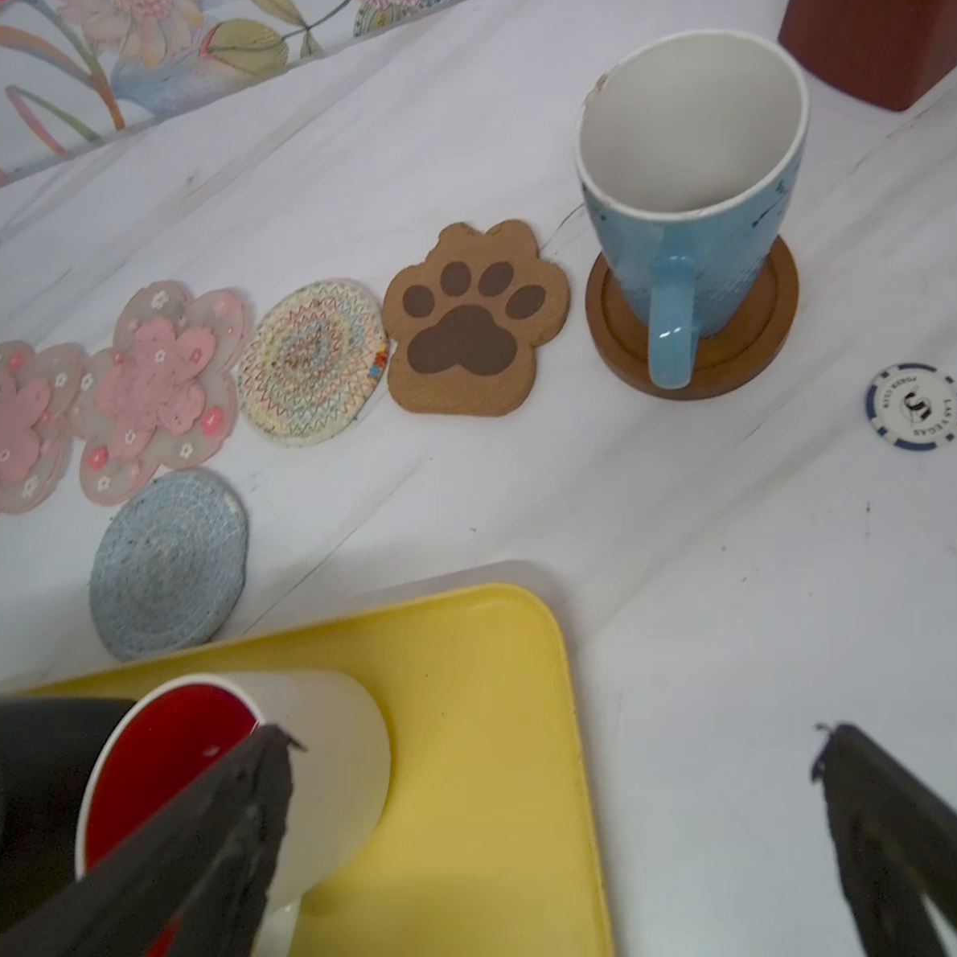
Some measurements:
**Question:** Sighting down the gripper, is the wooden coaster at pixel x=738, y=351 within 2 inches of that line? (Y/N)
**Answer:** N

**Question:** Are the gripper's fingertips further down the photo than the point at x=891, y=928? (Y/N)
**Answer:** N.

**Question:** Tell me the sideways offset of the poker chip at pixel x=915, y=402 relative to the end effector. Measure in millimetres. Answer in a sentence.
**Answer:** The horizontal offset in the image from the tool tip to the poker chip at pixel x=915, y=402 is 173 millimetres right.

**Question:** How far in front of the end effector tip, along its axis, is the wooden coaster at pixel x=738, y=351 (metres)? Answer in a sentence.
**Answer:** Looking down the gripper's axis, the fingertips are behind the wooden coaster at pixel x=738, y=351 by 0.198 metres.

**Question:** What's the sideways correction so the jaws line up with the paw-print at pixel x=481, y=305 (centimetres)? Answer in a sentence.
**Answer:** The left/right displacement of the paw-print at pixel x=481, y=305 relative to the tool tip is 3.7 centimetres left.

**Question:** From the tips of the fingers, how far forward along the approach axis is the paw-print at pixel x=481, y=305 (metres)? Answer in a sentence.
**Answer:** Counting only the direction the gripper points, the paw-print at pixel x=481, y=305 is ahead of the jaw tips by 0.260 metres.

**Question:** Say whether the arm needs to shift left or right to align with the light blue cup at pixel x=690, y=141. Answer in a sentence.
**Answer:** The lateral correction needed for the light blue cup at pixel x=690, y=141 is to the right.

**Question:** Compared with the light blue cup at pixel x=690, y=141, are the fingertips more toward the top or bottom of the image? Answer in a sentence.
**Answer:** The fingertips are nearer the bottom of the image than the light blue cup at pixel x=690, y=141.

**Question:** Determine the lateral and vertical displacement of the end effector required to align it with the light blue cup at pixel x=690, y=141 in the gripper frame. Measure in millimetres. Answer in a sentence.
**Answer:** To line the gripper up with the light blue cup at pixel x=690, y=141 in its own frame, it should move 65 millimetres right and 93 millimetres up.

